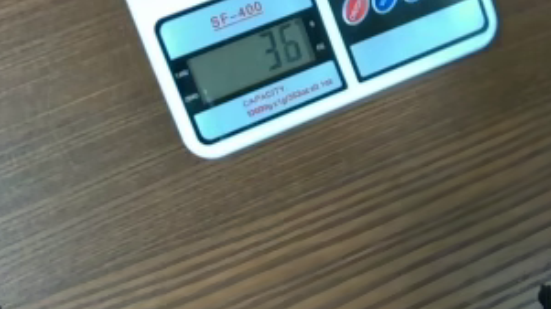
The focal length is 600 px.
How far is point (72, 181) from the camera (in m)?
0.253
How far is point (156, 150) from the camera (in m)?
0.260
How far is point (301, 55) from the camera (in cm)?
25.4
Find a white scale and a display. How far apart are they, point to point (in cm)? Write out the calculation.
White scale: at (297, 19), depth ≈ 25.3 cm
Display: at (270, 53), depth ≈ 25.1 cm
Difference across the image ≈ 1.9 cm
Depth difference = 25.3 - 25.1 = 0.2 cm
Total distance = √(difference across the image² + depth difference²) = √(1.9² + 0.2²) = 1.9 cm
